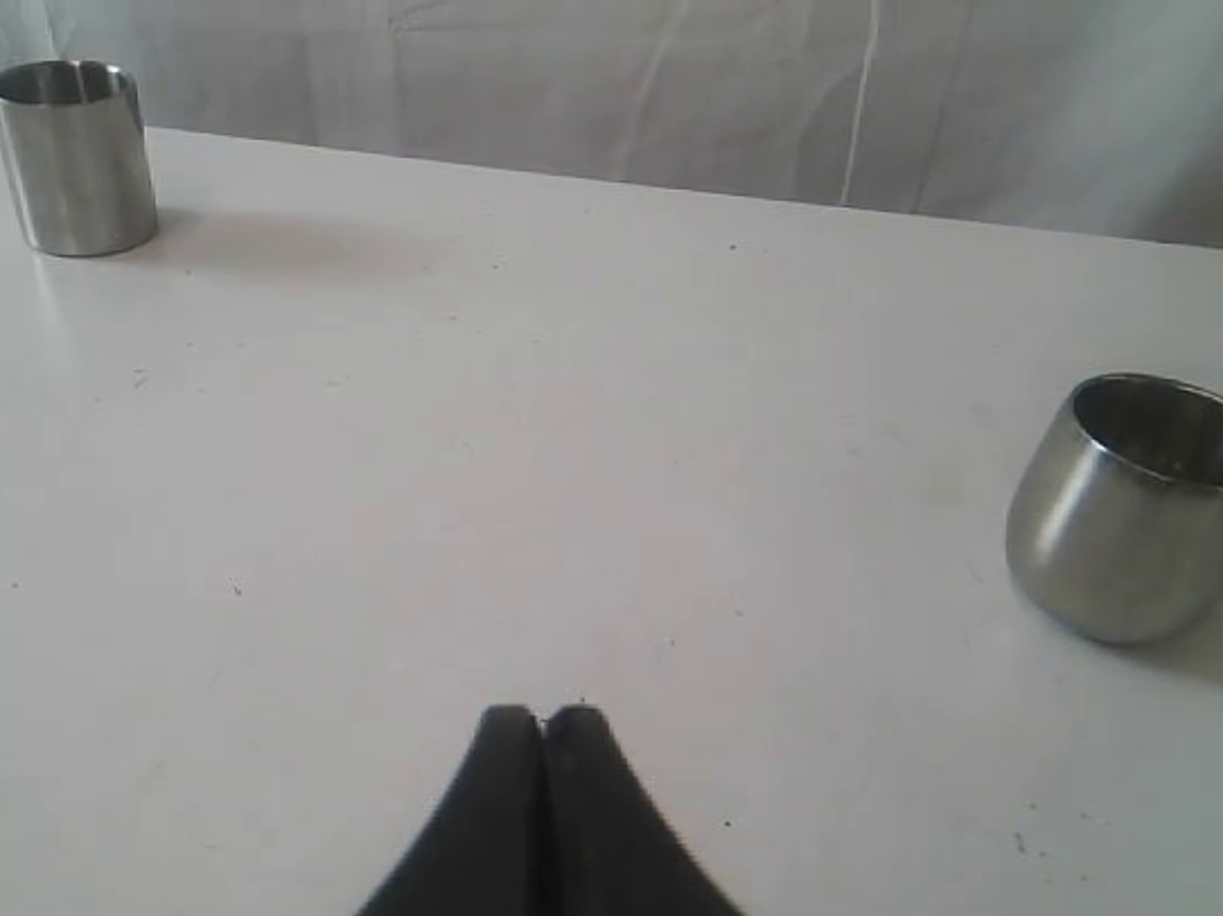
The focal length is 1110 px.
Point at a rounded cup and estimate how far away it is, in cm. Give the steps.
Pixel: (1129, 508)
Opposite edges: (1077, 635), (1200, 388)
Span in pixels = sqrt((1200 - 1077)**2 + (635 - 388)**2) = 276 px
Physical span ~ 9.7 cm
Depth = focal length * physical span / span in pixels = 1110 * 9.7 / 276 = 39.0 cm
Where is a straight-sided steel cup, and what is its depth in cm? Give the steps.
Pixel: (75, 159)
Opposite edges: (57, 60), (90, 256)
Span in pixels = sqrt((90 - 57)**2 + (256 - 60)**2) = 199 px
Physical span ~ 11.1 cm
Depth = focal length * physical span / span in pixels = 1110 * 11.1 / 199 = 61.9 cm
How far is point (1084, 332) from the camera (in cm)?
60.4
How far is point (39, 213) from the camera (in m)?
0.583
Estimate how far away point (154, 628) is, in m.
0.371
